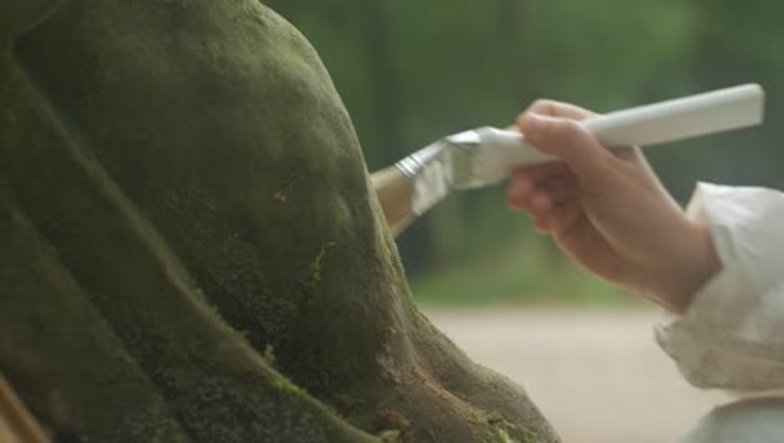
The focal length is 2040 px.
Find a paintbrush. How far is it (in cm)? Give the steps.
Pixel: (515, 151)
Opposite edges: (374, 185), (763, 98)
Size in the image = √((763 - 374)² + (185 - 98)²) = 399 px
True size ≈ 22.6 cm
Distance = focal length · true size / size in the image = 2040 · 22.6 / 399 = 115.5 cm
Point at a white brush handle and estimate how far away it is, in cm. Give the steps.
Pixel: (634, 128)
Opposite edges: (483, 158), (761, 101)
Size in the image = √((761 - 483)² + (158 - 101)²) = 284 px
True size ≈ 15.9 cm
Distance = focal length · true size / size in the image = 2040 · 15.9 / 284 = 114.2 cm
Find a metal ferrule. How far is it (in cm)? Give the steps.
Pixel: (428, 175)
Opposite edges: (421, 213), (434, 143)
Size in the image = √((434 - 421)² + (213 - 143)²) = 71 px
True size ≈ 4.1 cm
Distance = focal length · true size / size in the image = 2040 · 4.1 / 71 = 117.8 cm
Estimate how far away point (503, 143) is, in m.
1.17
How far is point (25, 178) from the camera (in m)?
0.97
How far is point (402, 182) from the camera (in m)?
1.15
